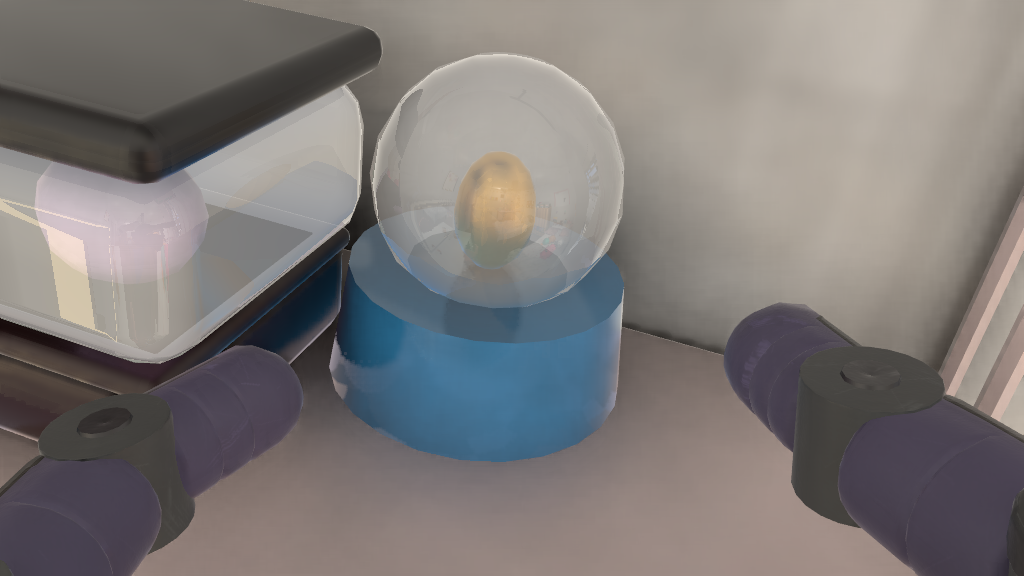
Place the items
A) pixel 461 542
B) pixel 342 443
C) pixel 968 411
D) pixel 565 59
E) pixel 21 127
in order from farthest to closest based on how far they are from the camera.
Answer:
pixel 565 59 → pixel 342 443 → pixel 461 542 → pixel 21 127 → pixel 968 411

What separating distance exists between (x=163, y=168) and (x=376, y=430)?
8.5cm

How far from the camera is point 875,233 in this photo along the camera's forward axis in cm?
22.6

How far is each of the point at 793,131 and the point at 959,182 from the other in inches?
1.63

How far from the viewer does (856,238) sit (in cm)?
22.8

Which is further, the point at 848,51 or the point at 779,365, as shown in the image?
the point at 848,51

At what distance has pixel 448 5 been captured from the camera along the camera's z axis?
235 mm

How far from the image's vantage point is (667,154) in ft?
0.77

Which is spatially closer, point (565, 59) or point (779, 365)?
point (779, 365)

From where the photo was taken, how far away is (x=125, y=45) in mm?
168

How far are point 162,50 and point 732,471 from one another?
0.506ft

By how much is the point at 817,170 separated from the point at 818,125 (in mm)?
12

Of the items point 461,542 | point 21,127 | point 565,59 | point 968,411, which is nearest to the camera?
point 968,411

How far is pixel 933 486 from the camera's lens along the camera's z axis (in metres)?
0.09

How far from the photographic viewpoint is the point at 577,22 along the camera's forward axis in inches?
8.89

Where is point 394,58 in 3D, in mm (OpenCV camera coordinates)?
(-33, -65, 247)

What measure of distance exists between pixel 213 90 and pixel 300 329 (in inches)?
3.04

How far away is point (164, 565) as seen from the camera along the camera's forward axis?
16.2 cm

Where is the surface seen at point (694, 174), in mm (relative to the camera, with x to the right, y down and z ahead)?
(49, -31, 234)

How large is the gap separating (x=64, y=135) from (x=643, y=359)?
0.16 metres

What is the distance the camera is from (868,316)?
0.24 meters

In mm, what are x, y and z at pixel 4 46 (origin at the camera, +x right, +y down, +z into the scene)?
(-93, -44, 159)
